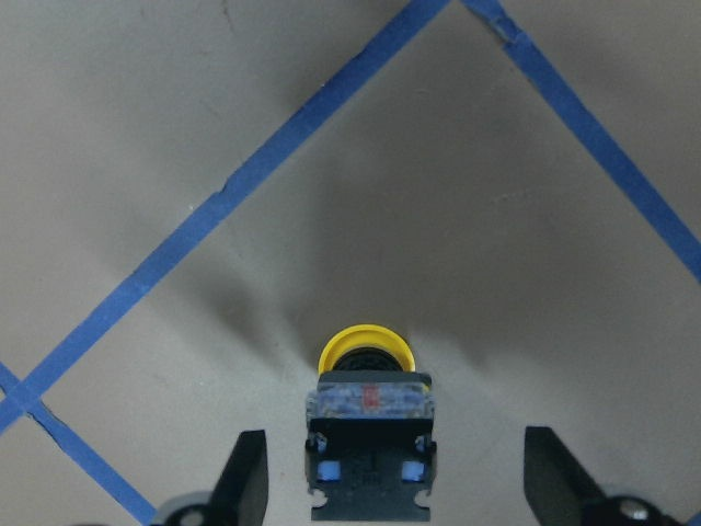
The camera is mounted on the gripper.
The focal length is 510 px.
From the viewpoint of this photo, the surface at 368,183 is 201mm away.
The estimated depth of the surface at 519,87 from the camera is 193mm.
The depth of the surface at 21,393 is 219mm.
